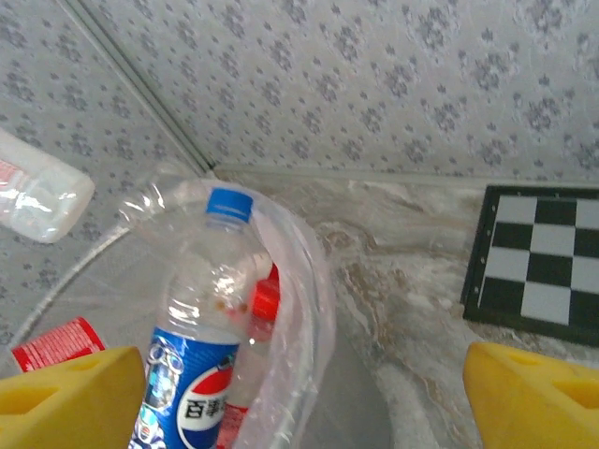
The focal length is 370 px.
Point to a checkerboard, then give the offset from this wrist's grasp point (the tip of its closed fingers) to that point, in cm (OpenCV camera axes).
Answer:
(543, 262), offset (26.4, 0.6, 30.2)

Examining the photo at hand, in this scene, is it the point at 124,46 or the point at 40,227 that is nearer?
the point at 40,227

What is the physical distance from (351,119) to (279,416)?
20.46 inches

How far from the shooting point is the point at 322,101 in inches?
23.67

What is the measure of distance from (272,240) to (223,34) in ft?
1.63

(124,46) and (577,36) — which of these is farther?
(124,46)

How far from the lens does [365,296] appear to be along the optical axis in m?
0.51

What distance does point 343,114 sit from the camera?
605 mm

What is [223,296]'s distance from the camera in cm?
23.0

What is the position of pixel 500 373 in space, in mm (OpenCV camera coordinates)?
(43, 32, 78)

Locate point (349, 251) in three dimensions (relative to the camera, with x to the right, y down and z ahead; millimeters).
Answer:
(75, 41, 566)

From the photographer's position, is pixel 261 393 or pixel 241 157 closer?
pixel 261 393

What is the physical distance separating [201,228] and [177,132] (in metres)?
0.68

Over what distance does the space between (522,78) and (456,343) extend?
1.055 ft

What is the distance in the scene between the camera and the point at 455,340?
42.1 centimetres

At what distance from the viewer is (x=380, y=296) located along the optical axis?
1.627ft

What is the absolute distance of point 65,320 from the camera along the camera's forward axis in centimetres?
31.6

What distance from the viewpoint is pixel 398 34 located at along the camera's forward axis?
17.85 inches
